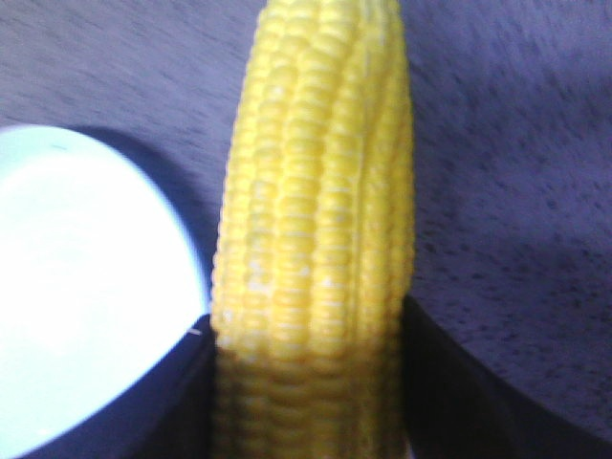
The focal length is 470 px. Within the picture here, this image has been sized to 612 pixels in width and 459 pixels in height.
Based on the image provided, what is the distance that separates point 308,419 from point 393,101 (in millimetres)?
68

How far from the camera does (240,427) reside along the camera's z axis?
0.225ft

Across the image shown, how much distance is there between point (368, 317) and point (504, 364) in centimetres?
10.0

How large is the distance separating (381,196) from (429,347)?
3.2 centimetres

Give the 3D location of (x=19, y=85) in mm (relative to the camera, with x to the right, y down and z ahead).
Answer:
(-146, -69, 246)

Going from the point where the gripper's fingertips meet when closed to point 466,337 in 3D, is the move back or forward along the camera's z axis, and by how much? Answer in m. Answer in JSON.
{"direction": "forward", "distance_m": 0.056}

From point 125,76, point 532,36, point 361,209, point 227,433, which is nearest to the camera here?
point 227,433

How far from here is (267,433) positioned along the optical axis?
2.64 inches

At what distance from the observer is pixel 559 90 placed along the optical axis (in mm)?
169

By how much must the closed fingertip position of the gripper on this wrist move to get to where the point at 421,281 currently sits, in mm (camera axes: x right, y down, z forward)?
(42, -8, 62)

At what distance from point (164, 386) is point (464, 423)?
0.049m

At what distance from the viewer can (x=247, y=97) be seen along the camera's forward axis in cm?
10.8

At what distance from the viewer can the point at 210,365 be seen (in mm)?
89

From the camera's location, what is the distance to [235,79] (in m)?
0.208

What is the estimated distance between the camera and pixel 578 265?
16.3cm

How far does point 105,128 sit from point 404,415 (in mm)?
203

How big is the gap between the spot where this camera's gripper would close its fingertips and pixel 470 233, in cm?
8.7

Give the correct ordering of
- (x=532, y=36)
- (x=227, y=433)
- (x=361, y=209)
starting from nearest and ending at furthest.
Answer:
(x=227, y=433)
(x=361, y=209)
(x=532, y=36)

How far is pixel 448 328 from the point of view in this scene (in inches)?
6.87

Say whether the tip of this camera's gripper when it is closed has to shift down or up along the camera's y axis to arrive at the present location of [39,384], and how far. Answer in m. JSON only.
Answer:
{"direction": "down", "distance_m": 0.047}

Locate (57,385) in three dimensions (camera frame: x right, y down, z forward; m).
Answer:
(-0.115, 0.078, 0.222)

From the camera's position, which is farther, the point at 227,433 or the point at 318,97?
the point at 318,97

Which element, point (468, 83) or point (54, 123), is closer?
point (468, 83)

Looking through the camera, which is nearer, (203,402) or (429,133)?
(203,402)

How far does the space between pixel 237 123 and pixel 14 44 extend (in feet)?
0.679

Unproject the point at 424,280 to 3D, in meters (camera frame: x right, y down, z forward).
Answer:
(0.046, 0.024, 0.178)

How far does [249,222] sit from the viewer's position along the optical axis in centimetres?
9.7
